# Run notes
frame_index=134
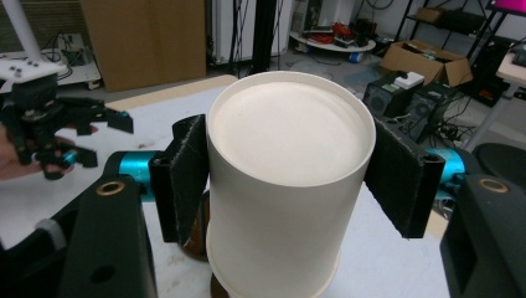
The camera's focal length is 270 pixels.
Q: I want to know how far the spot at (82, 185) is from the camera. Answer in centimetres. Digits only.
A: 42.5
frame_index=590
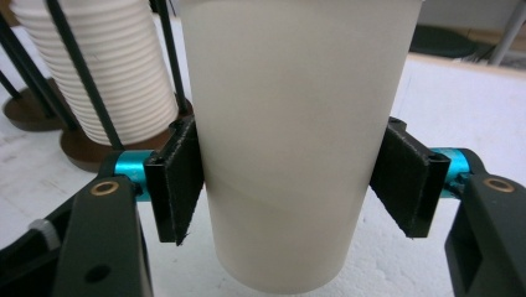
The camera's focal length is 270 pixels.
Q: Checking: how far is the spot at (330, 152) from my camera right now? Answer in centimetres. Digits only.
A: 7.3
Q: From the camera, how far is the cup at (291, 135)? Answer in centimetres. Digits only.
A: 6.8
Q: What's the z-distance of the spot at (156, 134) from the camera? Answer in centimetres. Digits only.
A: 21.1
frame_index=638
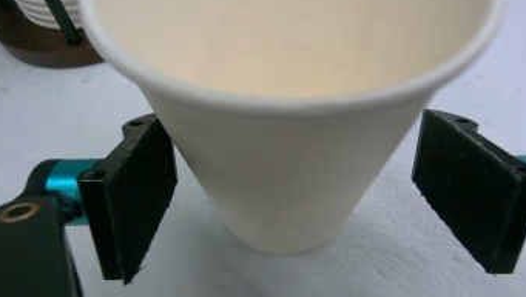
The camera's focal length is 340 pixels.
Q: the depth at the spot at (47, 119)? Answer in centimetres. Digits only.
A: 16.3
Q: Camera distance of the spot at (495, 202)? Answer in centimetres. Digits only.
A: 6.5
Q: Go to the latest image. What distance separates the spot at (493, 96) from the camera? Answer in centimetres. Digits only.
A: 15.9
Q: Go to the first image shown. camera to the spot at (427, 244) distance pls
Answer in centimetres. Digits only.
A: 40.0
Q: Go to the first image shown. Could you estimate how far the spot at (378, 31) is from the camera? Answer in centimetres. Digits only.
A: 326.2
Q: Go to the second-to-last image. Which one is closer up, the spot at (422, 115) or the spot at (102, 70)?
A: spot at (102, 70)
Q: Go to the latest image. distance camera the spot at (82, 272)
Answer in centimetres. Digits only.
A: 11.9
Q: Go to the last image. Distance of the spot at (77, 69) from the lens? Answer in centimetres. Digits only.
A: 18.3
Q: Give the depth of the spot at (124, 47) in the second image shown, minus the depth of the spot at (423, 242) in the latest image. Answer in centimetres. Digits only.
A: 5.0
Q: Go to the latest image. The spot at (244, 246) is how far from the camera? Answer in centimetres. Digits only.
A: 12.2
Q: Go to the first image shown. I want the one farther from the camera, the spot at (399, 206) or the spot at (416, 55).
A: spot at (416, 55)
